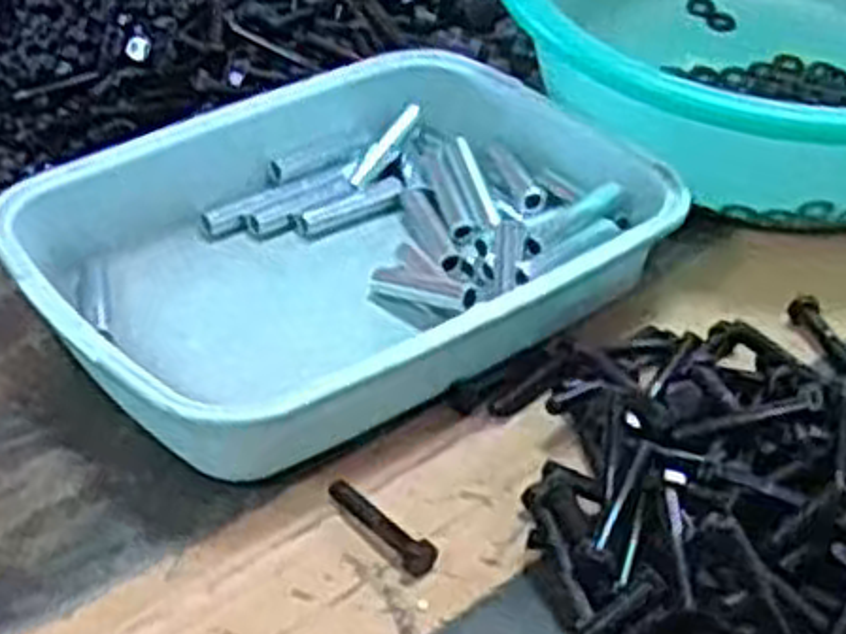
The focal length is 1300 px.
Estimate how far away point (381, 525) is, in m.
0.545
